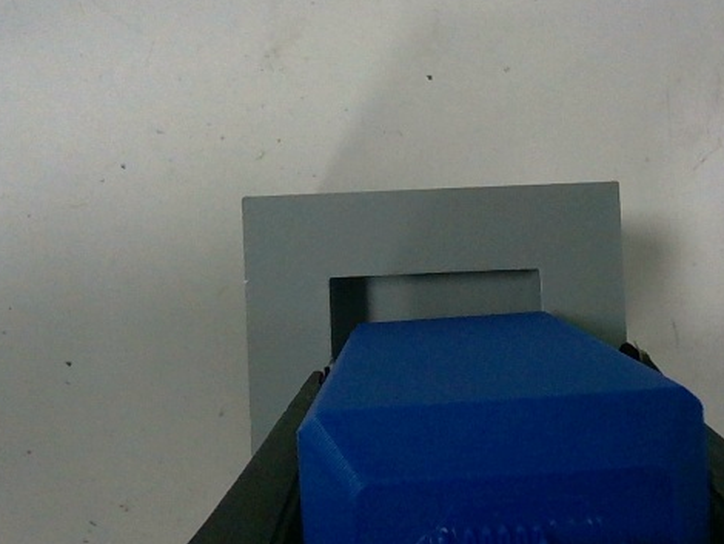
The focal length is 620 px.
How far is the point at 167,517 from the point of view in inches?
9.03

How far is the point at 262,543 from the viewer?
0.067 meters

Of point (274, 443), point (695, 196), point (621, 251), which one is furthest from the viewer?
point (695, 196)

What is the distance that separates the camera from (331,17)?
0.224 m

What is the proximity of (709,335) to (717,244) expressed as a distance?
3.3 cm

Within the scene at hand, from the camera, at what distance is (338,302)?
0.150 meters

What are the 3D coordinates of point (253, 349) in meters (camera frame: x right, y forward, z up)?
(-0.025, 0.147, -0.018)

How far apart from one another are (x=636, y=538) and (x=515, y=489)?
0.014m

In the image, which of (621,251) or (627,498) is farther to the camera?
(621,251)

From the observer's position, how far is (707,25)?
8.41 inches

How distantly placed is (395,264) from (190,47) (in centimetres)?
13.8

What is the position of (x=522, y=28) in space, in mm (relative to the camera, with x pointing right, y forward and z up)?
(59, 219, 90)

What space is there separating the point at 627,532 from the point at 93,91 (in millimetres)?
231

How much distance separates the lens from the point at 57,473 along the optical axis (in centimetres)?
23.3

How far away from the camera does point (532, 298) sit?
0.150m

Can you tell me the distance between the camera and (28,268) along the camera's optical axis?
0.233m

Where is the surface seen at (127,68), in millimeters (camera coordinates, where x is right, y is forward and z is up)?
(-87, 230, 76)

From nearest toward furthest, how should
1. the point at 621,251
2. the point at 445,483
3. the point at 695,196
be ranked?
the point at 445,483, the point at 621,251, the point at 695,196

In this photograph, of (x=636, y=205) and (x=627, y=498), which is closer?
(x=627, y=498)

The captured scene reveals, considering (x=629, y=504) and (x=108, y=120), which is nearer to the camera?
(x=629, y=504)

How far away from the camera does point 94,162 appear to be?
9.08 inches

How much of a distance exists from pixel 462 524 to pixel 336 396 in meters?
0.022
